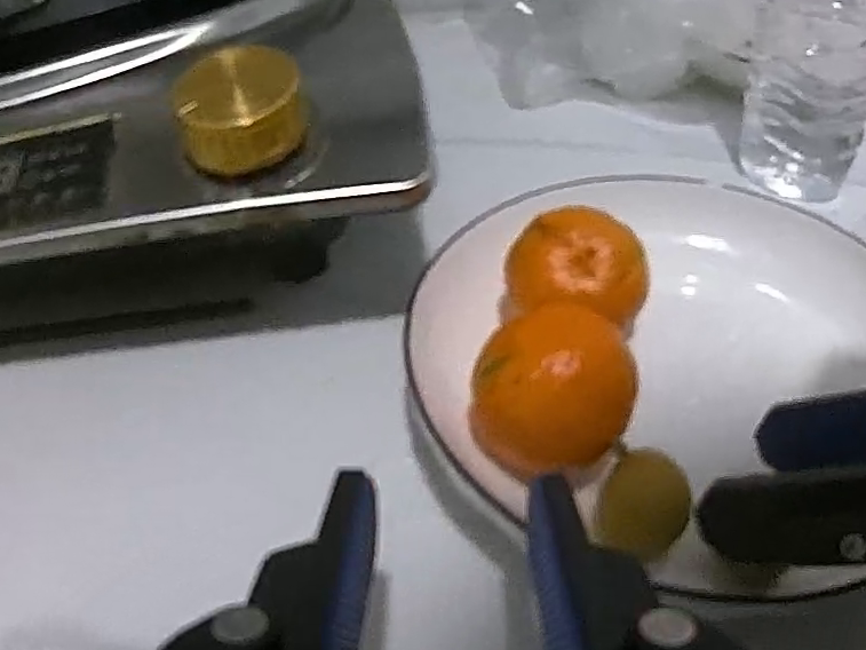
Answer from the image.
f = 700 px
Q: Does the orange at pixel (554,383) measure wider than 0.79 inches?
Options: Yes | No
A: Yes
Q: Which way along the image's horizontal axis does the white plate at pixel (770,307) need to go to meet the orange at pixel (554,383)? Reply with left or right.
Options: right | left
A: left
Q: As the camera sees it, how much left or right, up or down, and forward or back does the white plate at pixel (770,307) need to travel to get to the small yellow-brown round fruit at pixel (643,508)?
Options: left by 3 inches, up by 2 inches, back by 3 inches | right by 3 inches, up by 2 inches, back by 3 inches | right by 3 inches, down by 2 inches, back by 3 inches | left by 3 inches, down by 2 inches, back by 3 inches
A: left by 3 inches, down by 2 inches, back by 3 inches
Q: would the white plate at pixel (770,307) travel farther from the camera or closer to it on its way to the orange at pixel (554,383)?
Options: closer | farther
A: closer
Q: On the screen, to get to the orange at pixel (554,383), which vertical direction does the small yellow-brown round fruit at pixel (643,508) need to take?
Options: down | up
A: up
